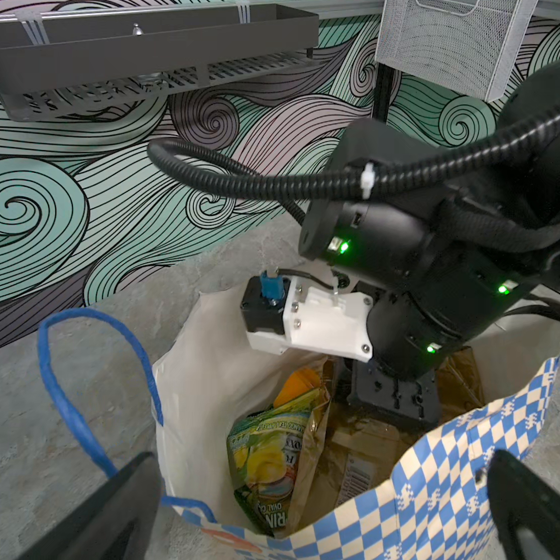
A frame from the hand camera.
**For 'the gripper does not have the green packet at (264, 441) on its ___ side' to be inaccurate in the camera view, which word goes in the blank, right or left?**
Left.

**If the gripper must move away from the green packet at (264, 441), should it shift right or left in this view?**
Right.

